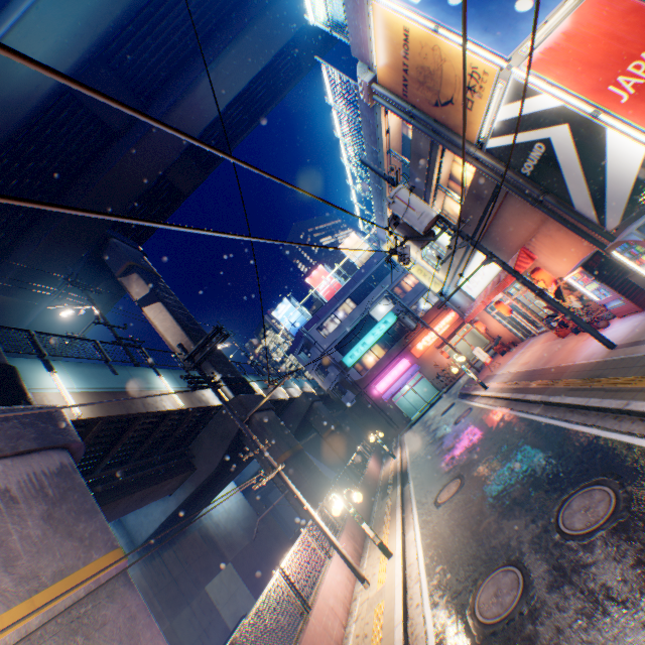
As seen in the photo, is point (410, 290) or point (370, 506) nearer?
point (370, 506)

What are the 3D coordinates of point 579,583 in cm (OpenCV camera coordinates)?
(356, 360, 445)

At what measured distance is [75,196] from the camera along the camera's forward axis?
20.1 metres

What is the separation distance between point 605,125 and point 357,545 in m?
14.5

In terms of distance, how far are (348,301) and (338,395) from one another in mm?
11083

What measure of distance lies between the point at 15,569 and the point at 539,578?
344 inches

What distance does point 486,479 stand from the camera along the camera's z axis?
9.33 metres

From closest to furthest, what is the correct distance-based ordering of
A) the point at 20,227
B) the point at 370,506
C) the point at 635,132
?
the point at 635,132
the point at 370,506
the point at 20,227

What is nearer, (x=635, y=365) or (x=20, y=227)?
(x=635, y=365)

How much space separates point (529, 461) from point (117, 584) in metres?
9.81

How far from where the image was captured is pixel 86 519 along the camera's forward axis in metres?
7.11

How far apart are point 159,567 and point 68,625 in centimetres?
1562

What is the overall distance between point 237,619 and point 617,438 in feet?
74.6

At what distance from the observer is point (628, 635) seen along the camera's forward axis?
138 inches

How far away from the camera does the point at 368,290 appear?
37.8 m

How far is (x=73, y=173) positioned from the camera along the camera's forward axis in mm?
19891

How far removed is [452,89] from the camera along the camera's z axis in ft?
30.7

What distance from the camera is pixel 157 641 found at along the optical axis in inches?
254

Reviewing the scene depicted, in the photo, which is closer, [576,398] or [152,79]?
[576,398]

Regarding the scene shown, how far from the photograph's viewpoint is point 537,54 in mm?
7695

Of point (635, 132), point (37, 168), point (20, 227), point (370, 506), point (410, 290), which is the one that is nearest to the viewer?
point (635, 132)

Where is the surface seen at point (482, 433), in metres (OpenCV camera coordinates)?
(6.37, 4.44, 12.86)

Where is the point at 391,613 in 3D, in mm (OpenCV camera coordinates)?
(1536, 6469, 7176)
